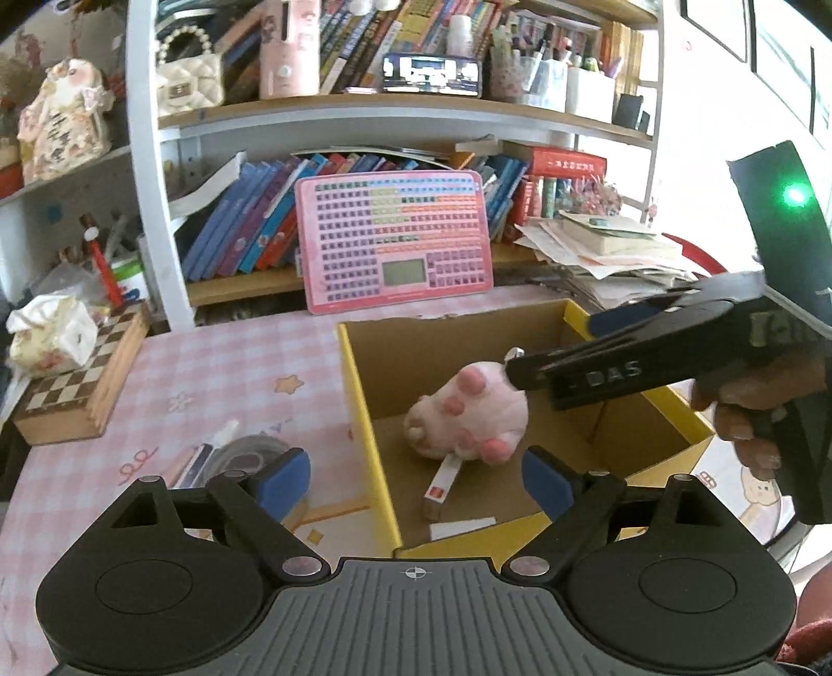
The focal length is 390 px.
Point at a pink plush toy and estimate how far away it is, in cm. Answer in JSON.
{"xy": [478, 416], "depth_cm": 29.8}
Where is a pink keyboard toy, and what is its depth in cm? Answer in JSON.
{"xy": [385, 238], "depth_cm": 59.2}
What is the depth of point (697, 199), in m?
1.087
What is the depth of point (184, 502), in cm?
7.9
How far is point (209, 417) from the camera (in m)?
0.390
